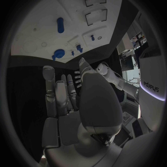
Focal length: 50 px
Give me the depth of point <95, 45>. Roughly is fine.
Approximately 26 centimetres.
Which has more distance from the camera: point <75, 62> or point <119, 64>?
Point <119, 64>.
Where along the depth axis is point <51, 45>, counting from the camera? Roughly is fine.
Approximately 15 centimetres.
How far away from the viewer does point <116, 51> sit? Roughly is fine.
Approximately 123 centimetres.
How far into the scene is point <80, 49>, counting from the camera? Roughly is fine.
Approximately 25 centimetres.
